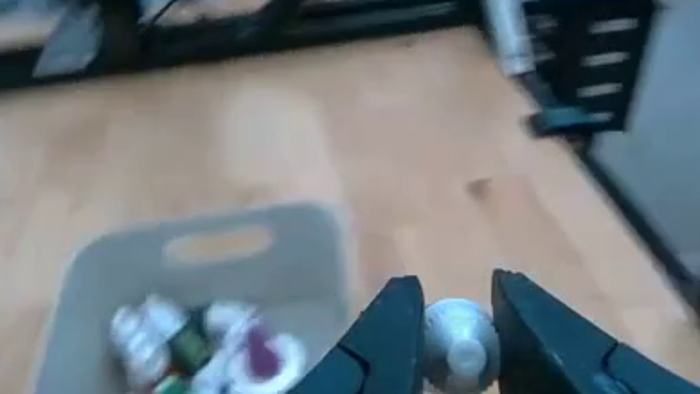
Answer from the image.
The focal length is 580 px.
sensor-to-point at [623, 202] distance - 43 centimetres.
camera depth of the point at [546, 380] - 7 centimetres.
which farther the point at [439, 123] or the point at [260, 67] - The point at [260, 67].
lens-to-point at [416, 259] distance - 41 centimetres.
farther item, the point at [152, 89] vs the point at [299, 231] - The point at [152, 89].
